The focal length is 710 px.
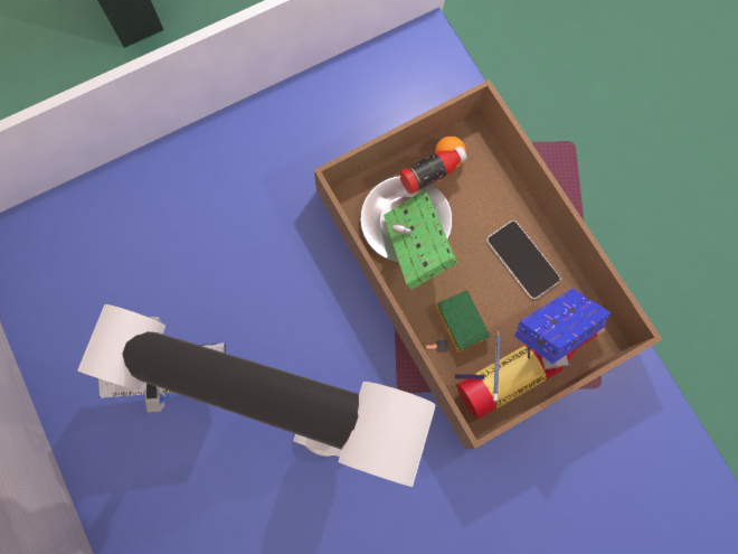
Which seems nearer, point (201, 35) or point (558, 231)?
point (201, 35)

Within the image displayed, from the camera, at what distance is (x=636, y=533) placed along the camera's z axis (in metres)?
1.36

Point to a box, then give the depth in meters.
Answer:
(561, 325), 1.265 meters

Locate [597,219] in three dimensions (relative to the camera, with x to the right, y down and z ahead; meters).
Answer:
(0.755, -0.189, 2.391)

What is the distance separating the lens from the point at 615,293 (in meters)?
1.38

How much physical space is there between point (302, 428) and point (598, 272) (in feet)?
2.58

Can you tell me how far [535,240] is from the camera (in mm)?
1487

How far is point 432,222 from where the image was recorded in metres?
1.38

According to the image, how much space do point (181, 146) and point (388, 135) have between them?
1.491 ft

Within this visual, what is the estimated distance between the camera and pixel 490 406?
52.86 inches

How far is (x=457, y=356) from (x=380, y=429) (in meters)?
0.65

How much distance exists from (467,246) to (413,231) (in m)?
0.15

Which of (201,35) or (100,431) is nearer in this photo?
(201,35)

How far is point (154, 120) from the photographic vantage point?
4.743ft

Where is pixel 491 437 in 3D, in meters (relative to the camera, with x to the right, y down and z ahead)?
(0.216, 0.283, 1.278)

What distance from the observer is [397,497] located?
136.4 cm

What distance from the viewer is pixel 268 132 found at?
5.014 feet

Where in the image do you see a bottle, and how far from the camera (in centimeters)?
(510, 379), 134.3 centimeters

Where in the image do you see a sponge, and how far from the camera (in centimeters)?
(462, 320), 140.9 centimeters
